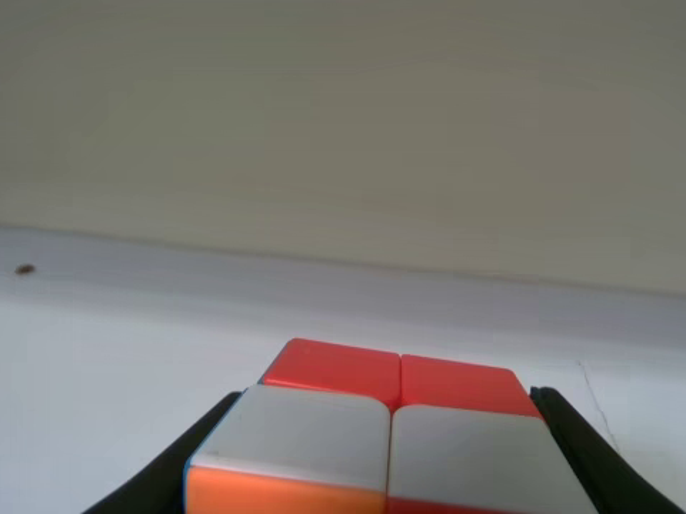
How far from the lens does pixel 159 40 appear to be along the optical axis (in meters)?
0.208

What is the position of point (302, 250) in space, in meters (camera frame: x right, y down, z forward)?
(-0.022, -0.004, 0.259)

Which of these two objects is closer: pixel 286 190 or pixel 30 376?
pixel 30 376

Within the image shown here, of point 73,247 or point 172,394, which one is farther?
point 73,247

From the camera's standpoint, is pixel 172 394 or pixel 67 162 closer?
pixel 172 394

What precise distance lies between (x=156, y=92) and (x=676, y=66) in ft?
0.779

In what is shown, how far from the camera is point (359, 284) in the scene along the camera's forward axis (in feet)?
0.808

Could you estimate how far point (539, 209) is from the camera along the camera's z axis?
241 mm

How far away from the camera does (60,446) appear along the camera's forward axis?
0.496ft

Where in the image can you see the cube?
[390,414]

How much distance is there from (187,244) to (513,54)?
0.624ft

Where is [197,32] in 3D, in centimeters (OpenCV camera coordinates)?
(-6.3, -9.8, 20.5)

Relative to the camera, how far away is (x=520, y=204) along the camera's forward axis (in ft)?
0.788

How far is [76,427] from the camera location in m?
0.158

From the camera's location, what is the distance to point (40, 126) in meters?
0.231

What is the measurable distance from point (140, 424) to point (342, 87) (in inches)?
6.36

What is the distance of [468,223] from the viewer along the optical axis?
24.7cm

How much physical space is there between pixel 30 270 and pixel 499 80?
0.244m
